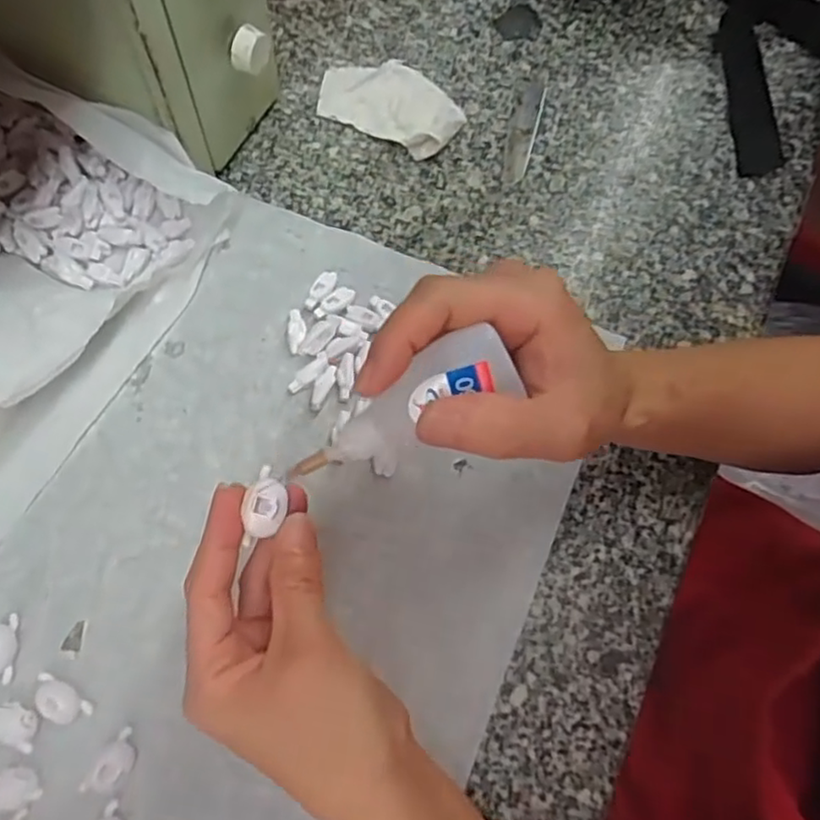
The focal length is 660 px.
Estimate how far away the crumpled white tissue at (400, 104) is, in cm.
47.2
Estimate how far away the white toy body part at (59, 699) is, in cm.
33.2
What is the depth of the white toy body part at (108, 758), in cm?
32.0
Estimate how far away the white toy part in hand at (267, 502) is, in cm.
27.2
